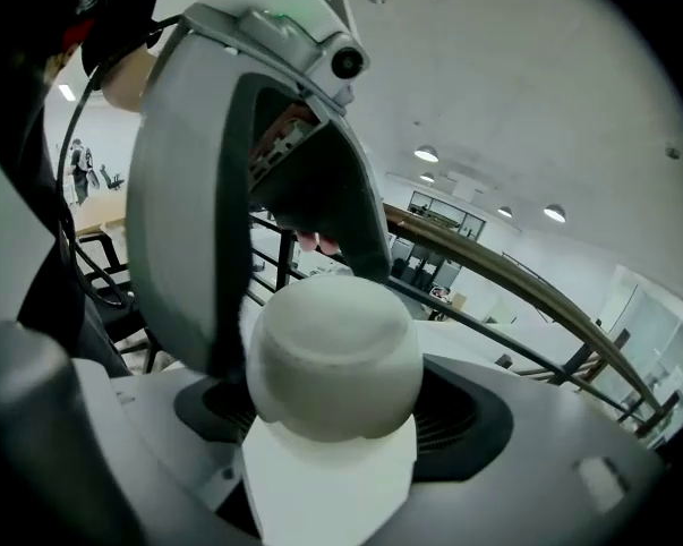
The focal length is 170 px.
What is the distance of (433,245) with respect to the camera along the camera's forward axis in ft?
1.564

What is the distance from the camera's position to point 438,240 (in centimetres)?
46.3

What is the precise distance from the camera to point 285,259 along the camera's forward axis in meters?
0.799

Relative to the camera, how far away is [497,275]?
0.409 metres

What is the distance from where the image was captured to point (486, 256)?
0.417 meters
